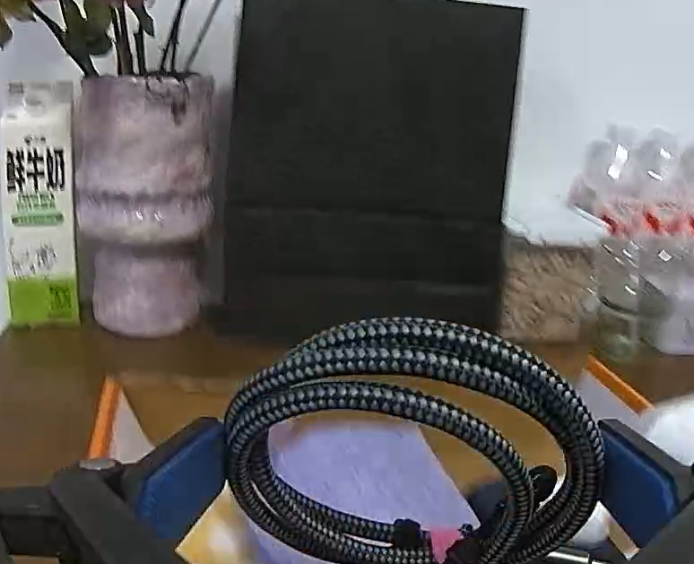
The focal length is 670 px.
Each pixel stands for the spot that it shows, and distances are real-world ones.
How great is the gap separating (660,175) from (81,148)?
611 mm

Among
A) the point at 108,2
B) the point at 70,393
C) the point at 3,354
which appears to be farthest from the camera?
the point at 3,354

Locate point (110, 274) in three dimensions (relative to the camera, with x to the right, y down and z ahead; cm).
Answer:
(-22.3, -0.6, 60.5)

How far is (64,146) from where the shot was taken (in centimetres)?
57.4

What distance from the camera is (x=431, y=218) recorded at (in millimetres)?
602

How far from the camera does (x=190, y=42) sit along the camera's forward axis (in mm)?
626

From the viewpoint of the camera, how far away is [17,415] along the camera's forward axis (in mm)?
465

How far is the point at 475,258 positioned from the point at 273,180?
0.651 feet

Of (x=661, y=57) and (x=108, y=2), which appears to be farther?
(x=661, y=57)

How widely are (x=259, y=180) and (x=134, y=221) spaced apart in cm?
11.7

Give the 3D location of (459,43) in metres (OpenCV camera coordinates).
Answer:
(0.095, -0.208, 0.552)

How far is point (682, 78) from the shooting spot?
68.6 cm

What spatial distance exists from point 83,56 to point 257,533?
43.6cm

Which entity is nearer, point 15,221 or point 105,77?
point 105,77

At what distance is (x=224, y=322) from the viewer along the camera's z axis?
613 millimetres

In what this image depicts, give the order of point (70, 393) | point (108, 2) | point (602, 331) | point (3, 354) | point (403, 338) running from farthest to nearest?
point (602, 331) → point (3, 354) → point (70, 393) → point (108, 2) → point (403, 338)

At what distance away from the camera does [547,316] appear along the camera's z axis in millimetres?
653

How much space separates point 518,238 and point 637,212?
0.557 feet

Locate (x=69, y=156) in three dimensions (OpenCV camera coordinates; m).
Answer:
(-0.260, -0.114, 0.579)

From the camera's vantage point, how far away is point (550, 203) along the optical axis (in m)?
0.722

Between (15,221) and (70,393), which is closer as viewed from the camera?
(70,393)

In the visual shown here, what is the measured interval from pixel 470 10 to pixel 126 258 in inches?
14.92

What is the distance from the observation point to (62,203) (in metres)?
0.589
